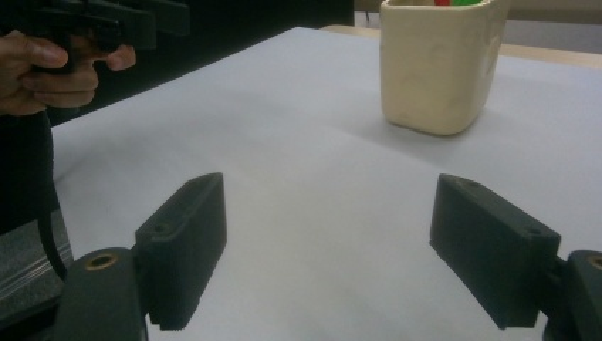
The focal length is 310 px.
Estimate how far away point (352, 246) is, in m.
0.209
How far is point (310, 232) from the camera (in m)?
0.224
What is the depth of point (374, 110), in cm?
34.1
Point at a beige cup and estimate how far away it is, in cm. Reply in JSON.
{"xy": [439, 39], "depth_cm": 22.9}
